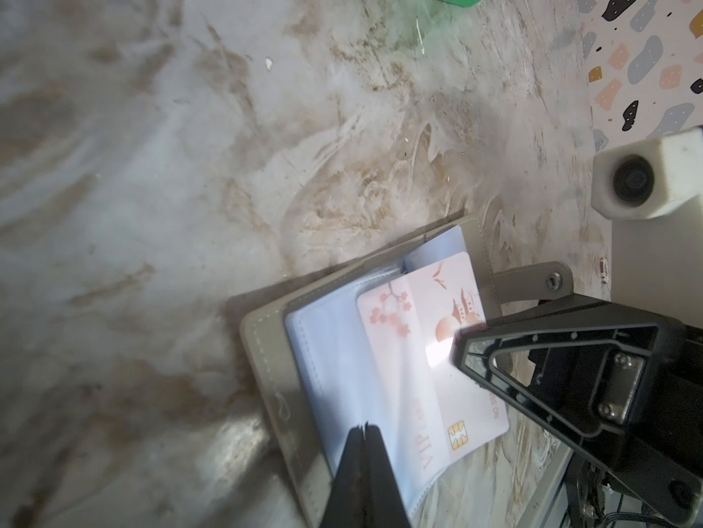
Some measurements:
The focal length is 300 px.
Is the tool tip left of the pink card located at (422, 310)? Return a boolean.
True
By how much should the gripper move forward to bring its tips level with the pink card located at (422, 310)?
4.6 centimeters
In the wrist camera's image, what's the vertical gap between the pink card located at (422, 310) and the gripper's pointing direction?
Up: 1.8 centimeters
